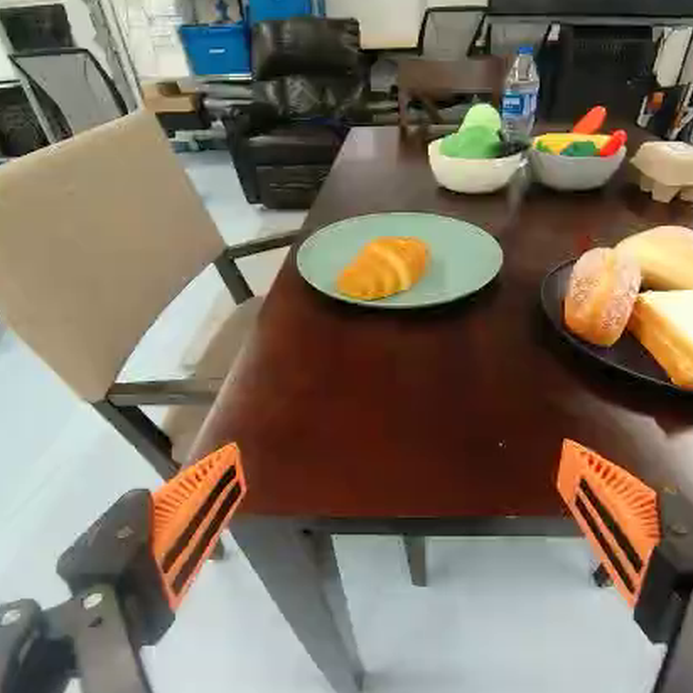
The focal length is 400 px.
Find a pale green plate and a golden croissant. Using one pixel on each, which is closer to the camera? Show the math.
Pale green plate: pixel (466, 258), depth ~ 51.2 cm
Golden croissant: pixel (385, 265), depth ~ 44.6 cm
Compare the depths: 44.6 < 51.2
Closer to the camera: golden croissant
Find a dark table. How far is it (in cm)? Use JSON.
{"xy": [402, 366], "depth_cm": 37.5}
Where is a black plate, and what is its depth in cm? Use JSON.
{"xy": [628, 356], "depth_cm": 37.5}
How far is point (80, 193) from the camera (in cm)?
51.7
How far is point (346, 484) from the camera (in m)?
0.282
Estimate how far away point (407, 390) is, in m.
0.351
